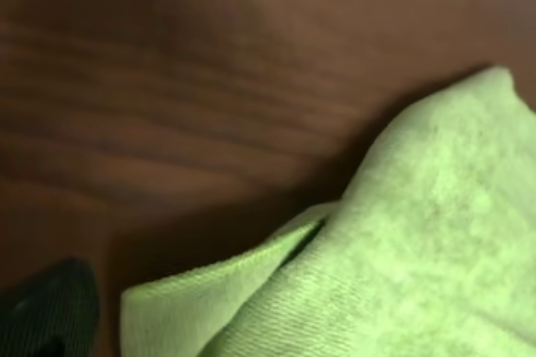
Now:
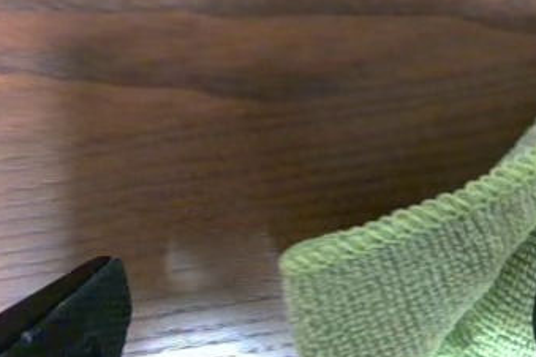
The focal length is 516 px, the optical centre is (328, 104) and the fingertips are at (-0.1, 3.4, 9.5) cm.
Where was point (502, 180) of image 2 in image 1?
[246, 259]
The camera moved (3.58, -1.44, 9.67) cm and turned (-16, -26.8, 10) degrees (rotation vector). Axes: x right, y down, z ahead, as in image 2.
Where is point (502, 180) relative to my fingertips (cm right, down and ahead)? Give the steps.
Match in image 1: (246, 259)
Lens distortion: small
Without the rotation = (246, 259) rotated by (16, 26.8, -10) degrees = (508, 102)
Shift in y = 102 - 180 = -78 px
Pixels from centre = 102 - 104 = -2 px
Depth = (focal length · move down - pixels from centre · move ahead) / shift = (516 · (-1.44) - (-2) · 9.67) / (-78) = (-743.04 - (-19.34)) / (-78) = -723.7 / (-78) = 9.3 cm
Right of the camera = (x - centre x) · depth / focal length = (502 - 328) · 9.3 / 516 = 3.1 cm
Down from the camera = (y - centre y) · depth / focal length = (180 - 104) · 9.3 / 516 = 1.4 cm
Offset = (right, down, depth) - fingertips = (3.1, 1.4, 9.3) - (-0.1, 3.4, 9.5) = (3.2, -2.0, -0.2) cm
Between the fingers? no
